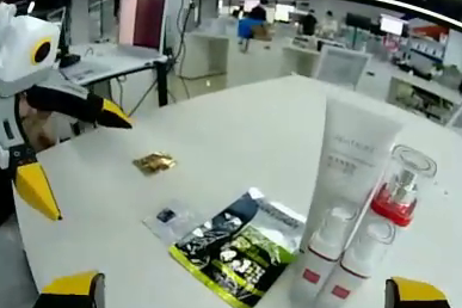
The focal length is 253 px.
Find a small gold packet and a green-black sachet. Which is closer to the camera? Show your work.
Small gold packet: pixel (154, 163), depth ≈ 42.8 cm
Green-black sachet: pixel (239, 251), depth ≈ 27.8 cm
Comparison: 27.8 < 42.8
Answer: green-black sachet
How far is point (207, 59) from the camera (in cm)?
363.9
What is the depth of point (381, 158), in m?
0.17
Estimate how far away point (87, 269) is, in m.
0.23
